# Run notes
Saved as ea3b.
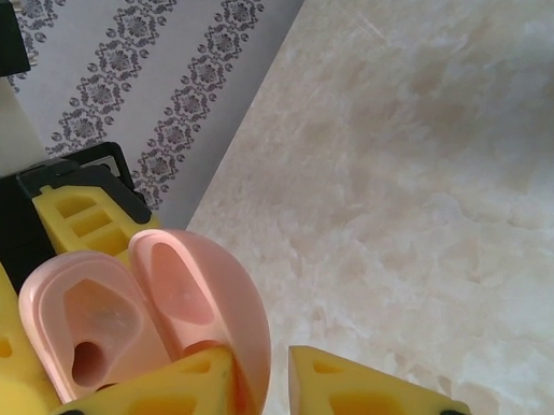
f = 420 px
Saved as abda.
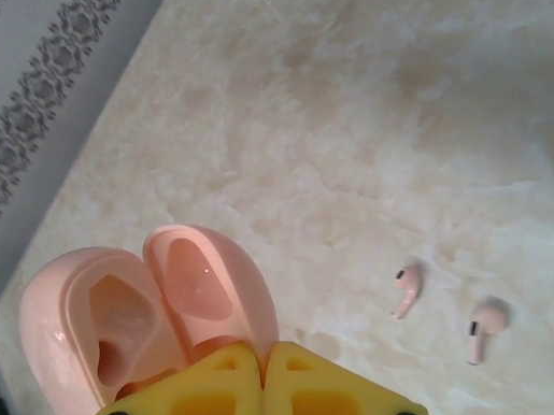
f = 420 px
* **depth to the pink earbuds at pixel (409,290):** 26.5 cm.
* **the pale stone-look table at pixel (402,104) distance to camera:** 32.3 cm.
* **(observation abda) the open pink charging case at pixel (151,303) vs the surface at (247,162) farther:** The surface at (247,162).
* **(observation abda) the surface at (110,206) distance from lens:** 52.8 cm.
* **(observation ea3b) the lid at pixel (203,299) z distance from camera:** 8.5 cm.
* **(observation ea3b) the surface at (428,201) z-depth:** 34.0 cm.
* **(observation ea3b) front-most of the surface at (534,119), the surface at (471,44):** The surface at (534,119).
